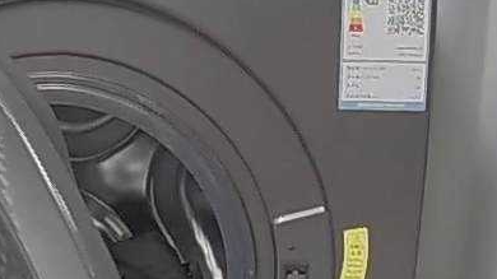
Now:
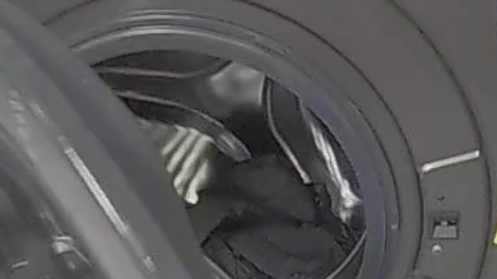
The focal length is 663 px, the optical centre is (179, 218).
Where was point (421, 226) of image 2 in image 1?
[275, 273]
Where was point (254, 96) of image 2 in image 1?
[138, 185]
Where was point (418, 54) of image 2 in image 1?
[273, 120]
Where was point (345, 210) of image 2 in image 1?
out of view
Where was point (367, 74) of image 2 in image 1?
[230, 136]
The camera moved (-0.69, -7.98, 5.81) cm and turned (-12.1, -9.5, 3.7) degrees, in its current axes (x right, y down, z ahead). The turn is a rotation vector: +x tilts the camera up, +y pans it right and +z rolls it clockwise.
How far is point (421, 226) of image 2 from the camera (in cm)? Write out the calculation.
Match in image 1: (275, 273)
Lens distortion: too large to triangulate
Depth ~ 45.8 cm
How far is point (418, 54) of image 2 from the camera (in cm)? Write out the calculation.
Match in image 1: (273, 120)
Lens distortion: too large to triangulate
Depth ~ 39.4 cm
